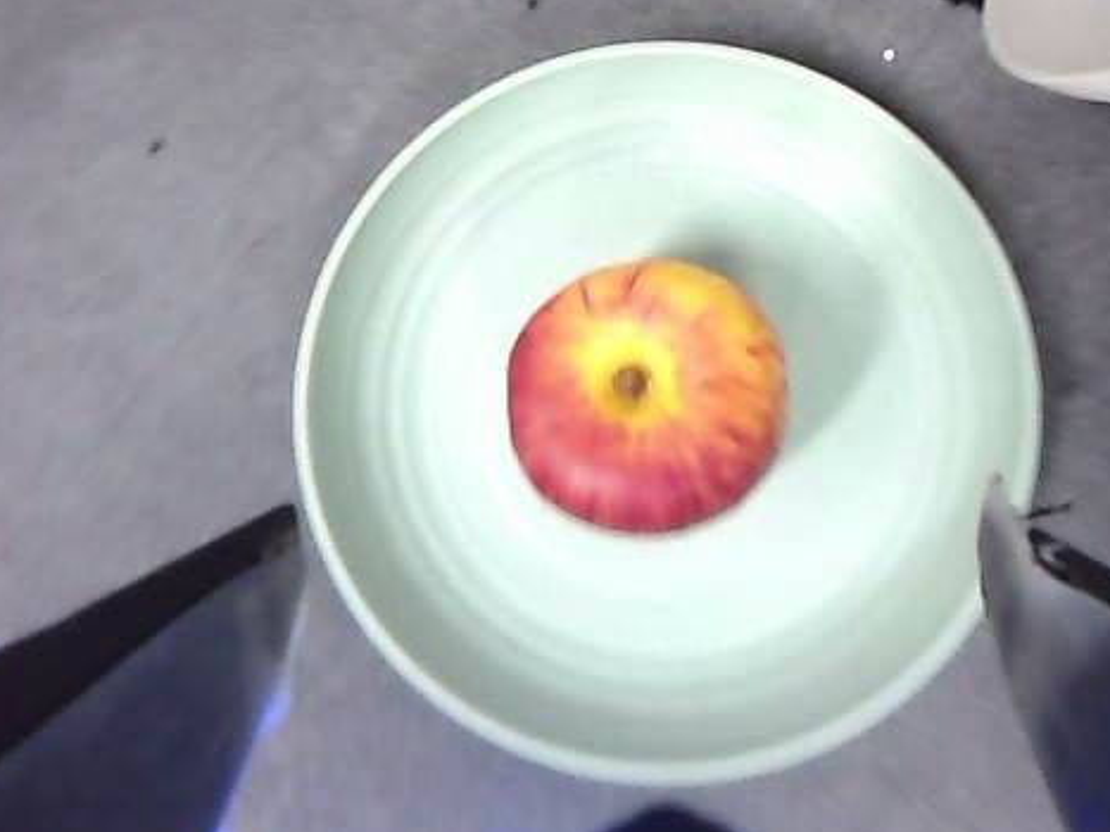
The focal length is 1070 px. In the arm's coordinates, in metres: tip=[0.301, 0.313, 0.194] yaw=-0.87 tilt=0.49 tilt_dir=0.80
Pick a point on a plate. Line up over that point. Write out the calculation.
Plate: at (723, 647)
Spot straight below the gripper: (670, 499)
Offset right in the picture: about 0.014 m
Offset up in the picture: about -0.044 m
Picture right, in the arm's axes = (cos(yaw), sin(yaw)) = (cos(-0.87), sin(-0.87)) = (0.645, -0.764)
Picture up, in the arm's axes = (-sin(yaw), cos(yaw)) = (0.764, 0.645)
Move = offset right * picture right + offset up * picture up = 0.014 * (0.645, -0.764) + (-0.044) * (0.764, 0.645) = (-0.025, -0.039) m
New position = tip + move = (0.301, 0.313) + (-0.025, -0.039) = (0.276, 0.274) m
Distance to move = sqrt((-0.025)^2 + (-0.039)^2) = 0.046 m
Already lined up (within 0.02 m)? 0.046 >= 0.02, so no
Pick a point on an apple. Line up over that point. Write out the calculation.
Apple: at (650, 367)
Spot straight below the gripper: (670, 499)
Offset right in the picture: about -0.005 m
Offset up in the picture: about 0.029 m
Picture right, in the arm's axes = (cos(yaw), sin(yaw)) = (cos(-0.87), sin(-0.87)) = (0.645, -0.764)
Picture up, in the arm's axes = (-sin(yaw), cos(yaw)) = (0.764, 0.645)
Move = offset right * picture right + offset up * picture up = -0.005 * (0.645, -0.764) + 0.029 * (0.764, 0.645) = (0.019, 0.023) m
New position = tip + move = (0.301, 0.313) + (0.019, 0.023) = (0.320, 0.336) m
Distance to move = sqrt(0.019^2 + 0.023^2) = 0.030 m
Already lined up (within 0.02 m)? 0.030 >= 0.02, so no
